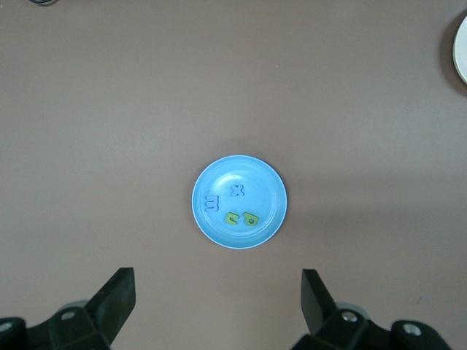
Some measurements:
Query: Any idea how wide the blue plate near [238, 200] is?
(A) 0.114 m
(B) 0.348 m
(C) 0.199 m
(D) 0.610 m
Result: C
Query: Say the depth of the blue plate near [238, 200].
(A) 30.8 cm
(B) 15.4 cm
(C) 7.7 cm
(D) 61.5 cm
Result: D
